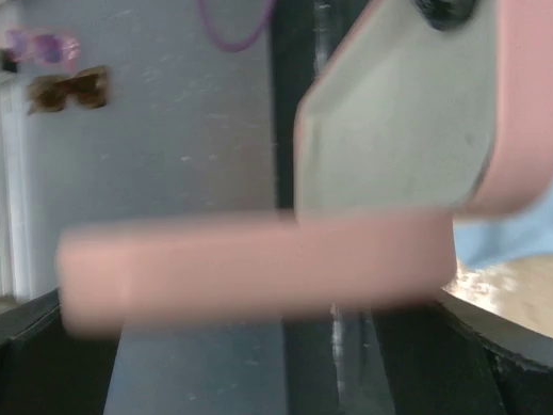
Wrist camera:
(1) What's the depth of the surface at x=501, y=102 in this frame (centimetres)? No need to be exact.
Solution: roughly 8 centimetres
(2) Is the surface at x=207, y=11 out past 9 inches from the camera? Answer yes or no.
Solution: yes
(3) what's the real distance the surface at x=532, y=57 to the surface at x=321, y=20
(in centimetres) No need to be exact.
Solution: roughly 31 centimetres
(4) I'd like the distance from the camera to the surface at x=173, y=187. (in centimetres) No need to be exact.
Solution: roughly 45 centimetres
